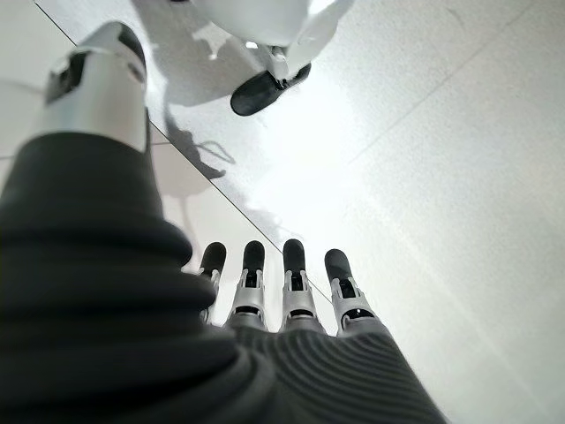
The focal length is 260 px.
Query: Camera distance of point (302, 132)?
a. 10.7 inches
b. 20.7 inches
Result: b. 20.7 inches
Query: Camera distance of point (380, 23)?
a. 18.4 inches
b. 10.8 inches
Result: a. 18.4 inches
Query: What's the distance to point (163, 67) from the camera position?
a. 19.8 inches
b. 42.0 inches
Result: a. 19.8 inches
